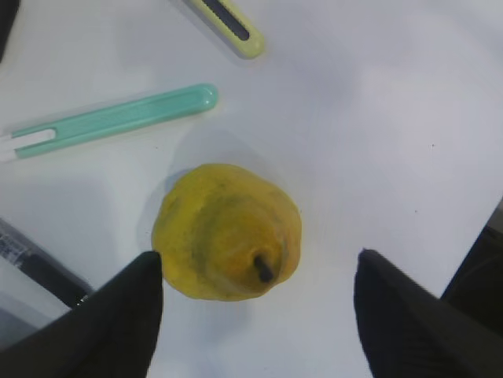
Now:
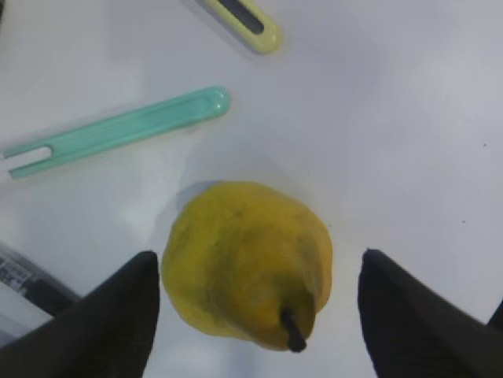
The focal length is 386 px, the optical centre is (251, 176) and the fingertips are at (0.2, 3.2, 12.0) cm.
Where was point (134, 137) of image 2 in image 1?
[130, 124]
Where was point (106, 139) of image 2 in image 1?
[106, 125]
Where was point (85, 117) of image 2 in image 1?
[87, 106]
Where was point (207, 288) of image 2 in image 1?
[193, 245]
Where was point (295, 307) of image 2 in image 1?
[266, 255]
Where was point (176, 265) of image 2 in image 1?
[166, 229]
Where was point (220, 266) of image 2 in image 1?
[204, 226]
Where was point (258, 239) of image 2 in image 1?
[237, 204]
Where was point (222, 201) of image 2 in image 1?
[207, 175]
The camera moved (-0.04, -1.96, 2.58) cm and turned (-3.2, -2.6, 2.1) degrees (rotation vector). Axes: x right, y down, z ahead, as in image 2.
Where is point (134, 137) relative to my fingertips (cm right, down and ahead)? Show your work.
In image 1: (130, 124)
Lens distortion: small
With the camera's turn undone = (130, 124) rotated by (3.2, 2.6, -2.1) degrees = (146, 107)
Shift in y = 107 - 137 = -30 px
Pixels from centre = 107 - 176 = -69 px
Depth = (focal length * move down - pixels from centre * move ahead) / shift = (386 * (-1.96) - (-69) * 2.58) / (-30) = (-756.56 - (-178.02)) / (-30) = -578.54 / (-30) = 19.3 cm
Right of the camera = (x - centre x) * depth / focal length = (134 - 251) * 19.3 / 386 = -5.8 cm
Down from the camera = (y - centre y) * depth / focal length = (137 - 176) * 19.3 / 386 = -2.0 cm
From the fingertips = (right, down, depth) - fingertips = (-5.8, -2.0, 19.3) - (0.2, 3.2, 12.0) = (-6.0, -5.2, 7.3) cm
Is that point where the fingertips would close? no
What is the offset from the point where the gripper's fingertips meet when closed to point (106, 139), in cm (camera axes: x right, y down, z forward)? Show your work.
In image 1: (106, 125)
Lens distortion: small
With the camera's turn undone = (106, 125) rotated by (3.2, 2.6, -2.1) degrees = (122, 109)
Shift in y = 109 - 139 = -30 px
Pixels from centre = 109 - 176 = -67 px
Depth = (focal length * move down - pixels from centre * move ahead) / shift = (386 * (-1.96) - (-67) * 2.58) / (-30) = (-756.56 - (-172.86)) / (-30) = -583.7 / (-30) = 19.5 cm
Right of the camera = (x - centre x) * depth / focal length = (106 - 251) * 19.5 / 386 = -7.3 cm
Down from the camera = (y - centre y) * depth / focal length = (139 - 176) * 19.5 / 386 = -1.9 cm
From the fingertips = (right, down, depth) - fingertips = (-7.3, -1.9, 19.5) - (0.2, 3.2, 12.0) = (-7.5, -5.1, 7.5) cm
Is that point where the fingertips would close? no
